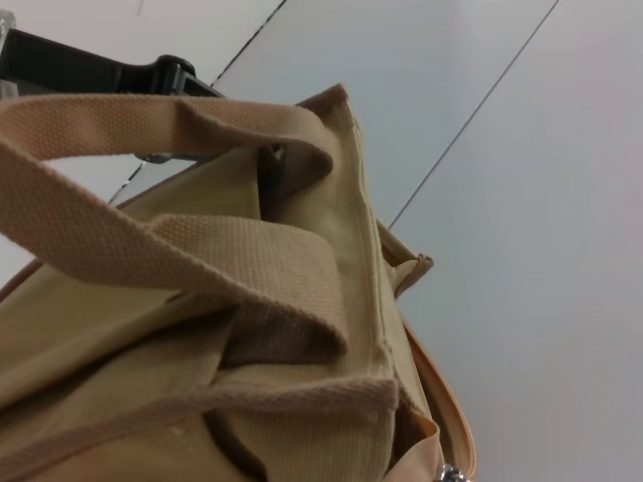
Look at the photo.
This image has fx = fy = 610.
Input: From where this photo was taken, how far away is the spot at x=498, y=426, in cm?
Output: Maybe 59.0 cm.
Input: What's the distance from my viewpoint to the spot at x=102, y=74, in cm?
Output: That's 30.8 cm.
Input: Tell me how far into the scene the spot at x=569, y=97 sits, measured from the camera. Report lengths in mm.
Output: The spot at x=569, y=97 sits about 732 mm away.
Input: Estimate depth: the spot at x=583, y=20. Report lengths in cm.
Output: About 78.0 cm from the camera.
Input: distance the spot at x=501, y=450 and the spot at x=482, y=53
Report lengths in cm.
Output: I get 50.0 cm.
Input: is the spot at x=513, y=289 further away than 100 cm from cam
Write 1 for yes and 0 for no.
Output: 0
